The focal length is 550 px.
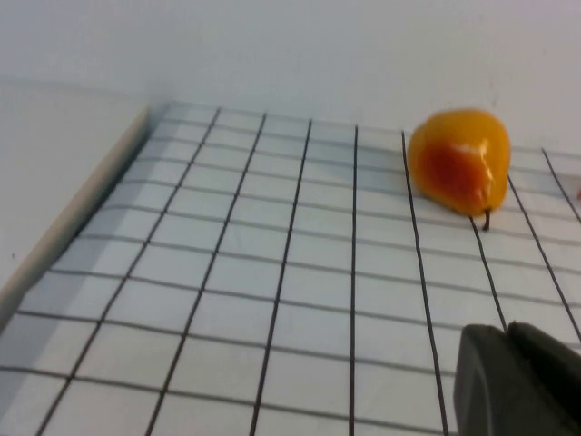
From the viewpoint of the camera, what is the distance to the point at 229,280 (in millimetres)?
370

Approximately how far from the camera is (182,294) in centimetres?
35.4

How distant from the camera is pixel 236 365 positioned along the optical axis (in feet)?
1.027

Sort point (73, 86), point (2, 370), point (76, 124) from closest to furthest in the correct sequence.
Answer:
point (2, 370) → point (76, 124) → point (73, 86)

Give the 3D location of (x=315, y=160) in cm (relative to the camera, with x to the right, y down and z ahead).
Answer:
(2.2, -6.0, 52.3)

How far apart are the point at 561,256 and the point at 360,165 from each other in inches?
7.40

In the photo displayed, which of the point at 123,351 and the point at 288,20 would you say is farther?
the point at 288,20

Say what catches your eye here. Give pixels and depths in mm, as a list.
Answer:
- pear (458, 163): 437 mm

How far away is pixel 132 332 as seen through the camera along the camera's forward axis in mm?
324

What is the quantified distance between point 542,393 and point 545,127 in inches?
22.18

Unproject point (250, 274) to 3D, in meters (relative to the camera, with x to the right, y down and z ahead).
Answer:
(-0.029, 0.035, 0.378)

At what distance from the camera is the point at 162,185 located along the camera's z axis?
1.497ft

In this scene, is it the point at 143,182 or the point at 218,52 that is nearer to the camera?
the point at 143,182

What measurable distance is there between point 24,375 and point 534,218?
0.406 meters

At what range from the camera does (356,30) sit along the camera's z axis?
1.758ft

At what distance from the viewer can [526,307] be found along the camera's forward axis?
38.2cm

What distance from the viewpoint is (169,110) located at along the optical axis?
57.5 cm

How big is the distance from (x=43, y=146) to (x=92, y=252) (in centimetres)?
15.8
